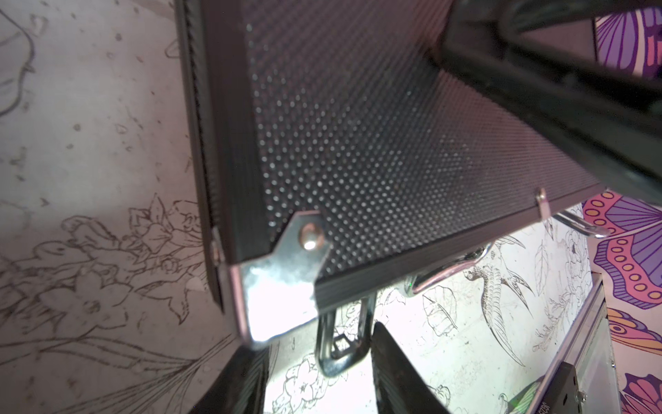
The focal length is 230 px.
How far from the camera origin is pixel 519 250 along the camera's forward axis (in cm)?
24.2

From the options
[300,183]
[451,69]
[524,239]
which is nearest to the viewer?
[300,183]

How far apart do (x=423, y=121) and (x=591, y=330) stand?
51.0 centimetres

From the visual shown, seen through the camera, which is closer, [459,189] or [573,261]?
[459,189]

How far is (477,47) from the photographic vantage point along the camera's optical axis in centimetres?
6.4

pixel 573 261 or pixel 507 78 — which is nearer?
pixel 507 78

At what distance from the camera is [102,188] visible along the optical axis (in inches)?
3.13

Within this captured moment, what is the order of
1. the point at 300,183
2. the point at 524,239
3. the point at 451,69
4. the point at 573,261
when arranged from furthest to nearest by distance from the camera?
the point at 573,261
the point at 524,239
the point at 451,69
the point at 300,183

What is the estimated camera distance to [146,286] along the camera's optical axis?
8.4 centimetres

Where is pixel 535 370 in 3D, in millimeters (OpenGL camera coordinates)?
(232, -169, -250)

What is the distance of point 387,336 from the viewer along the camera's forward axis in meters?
0.083

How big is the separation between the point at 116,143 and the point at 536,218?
0.575ft

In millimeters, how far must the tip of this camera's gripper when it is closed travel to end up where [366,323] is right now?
19

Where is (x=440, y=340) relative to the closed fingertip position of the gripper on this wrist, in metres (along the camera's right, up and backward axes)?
(0.087, -0.044, -0.074)

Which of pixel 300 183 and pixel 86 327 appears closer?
pixel 300 183

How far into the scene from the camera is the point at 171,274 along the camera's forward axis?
8.9 centimetres

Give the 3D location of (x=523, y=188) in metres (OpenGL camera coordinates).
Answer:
(0.089, 0.006, -0.102)

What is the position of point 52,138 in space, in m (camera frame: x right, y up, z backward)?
(-0.086, 0.019, -0.074)

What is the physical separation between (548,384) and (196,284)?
0.386 meters

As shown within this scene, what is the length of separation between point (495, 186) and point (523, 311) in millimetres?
236

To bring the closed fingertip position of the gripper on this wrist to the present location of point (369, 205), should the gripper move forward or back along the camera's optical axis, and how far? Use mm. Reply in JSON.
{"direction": "back", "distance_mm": 39}

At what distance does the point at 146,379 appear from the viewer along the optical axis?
3.27 inches

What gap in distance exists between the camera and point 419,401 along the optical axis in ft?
0.191

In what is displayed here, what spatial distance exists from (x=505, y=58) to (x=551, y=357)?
0.371 metres

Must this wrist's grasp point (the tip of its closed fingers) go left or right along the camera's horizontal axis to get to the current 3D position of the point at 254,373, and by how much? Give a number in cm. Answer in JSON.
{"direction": "left", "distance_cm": 2.2}

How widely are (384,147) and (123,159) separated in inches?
3.54

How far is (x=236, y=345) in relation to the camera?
0.324 feet
